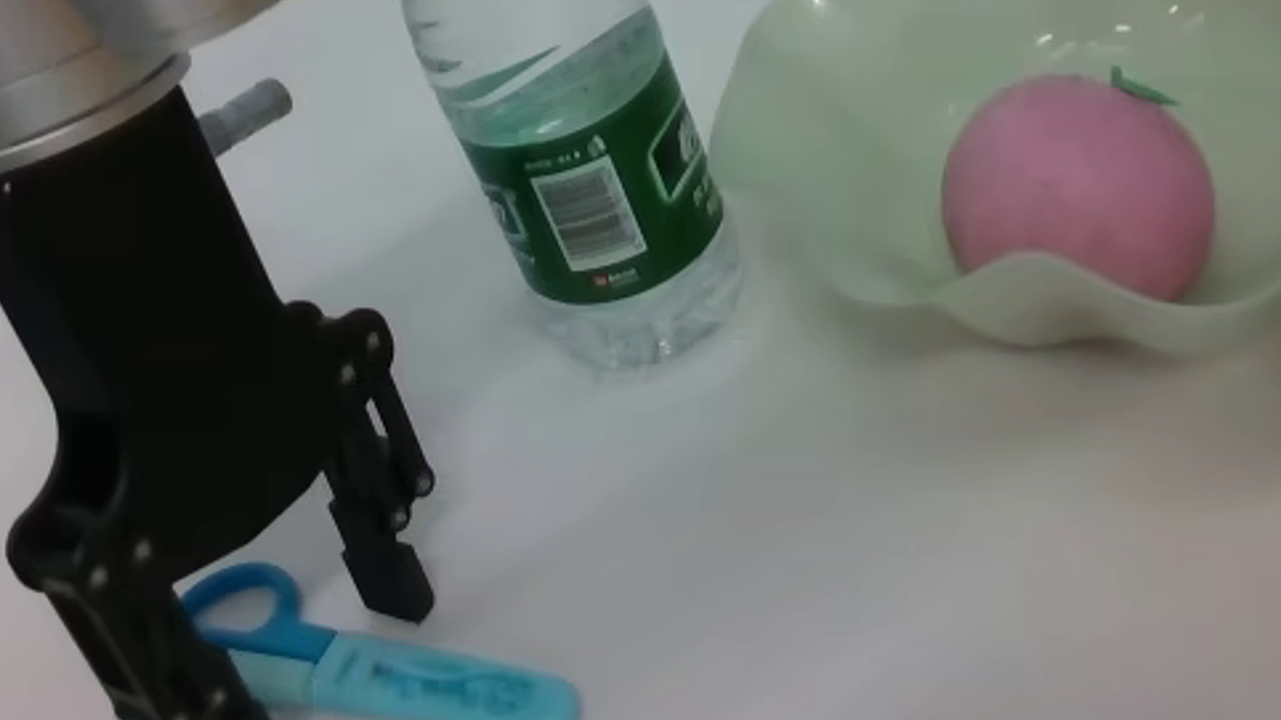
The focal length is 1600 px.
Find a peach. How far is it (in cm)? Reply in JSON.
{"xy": [1080, 189], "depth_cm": 36.3}
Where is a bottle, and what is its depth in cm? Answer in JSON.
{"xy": [570, 158], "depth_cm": 39.7}
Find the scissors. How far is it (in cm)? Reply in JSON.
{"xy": [373, 681], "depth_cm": 37.0}
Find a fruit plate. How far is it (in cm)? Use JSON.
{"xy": [865, 235], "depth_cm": 42.0}
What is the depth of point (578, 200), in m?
0.404
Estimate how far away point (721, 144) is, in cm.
42.5
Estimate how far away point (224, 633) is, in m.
0.403
